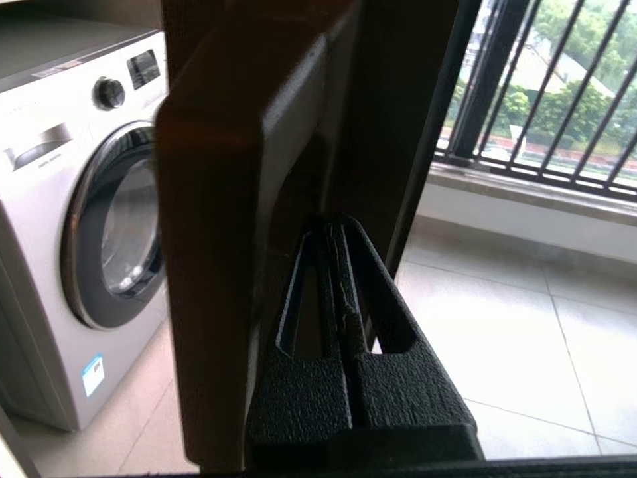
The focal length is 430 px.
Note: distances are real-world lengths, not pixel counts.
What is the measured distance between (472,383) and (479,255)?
672 millimetres

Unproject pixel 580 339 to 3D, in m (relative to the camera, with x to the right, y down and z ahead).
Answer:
(0.937, 0.362, 1.582)

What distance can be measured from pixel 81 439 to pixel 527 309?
1.544m

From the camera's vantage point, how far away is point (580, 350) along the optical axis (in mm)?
1544

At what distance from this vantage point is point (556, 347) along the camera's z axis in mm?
1543

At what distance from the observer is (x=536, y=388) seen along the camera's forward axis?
1.401m

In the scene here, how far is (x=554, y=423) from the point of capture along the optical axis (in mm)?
1309

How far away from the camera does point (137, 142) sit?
87.8cm

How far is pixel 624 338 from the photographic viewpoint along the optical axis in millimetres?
1608

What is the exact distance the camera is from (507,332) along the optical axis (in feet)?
5.171

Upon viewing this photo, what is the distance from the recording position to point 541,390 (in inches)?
55.05

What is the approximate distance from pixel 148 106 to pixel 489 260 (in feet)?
4.960

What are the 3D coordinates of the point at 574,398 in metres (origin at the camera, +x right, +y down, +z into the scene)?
(0.803, 0.503, 1.384)

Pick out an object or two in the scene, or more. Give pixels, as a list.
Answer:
- dark bar handle [216,232]

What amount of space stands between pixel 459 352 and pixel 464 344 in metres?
0.044
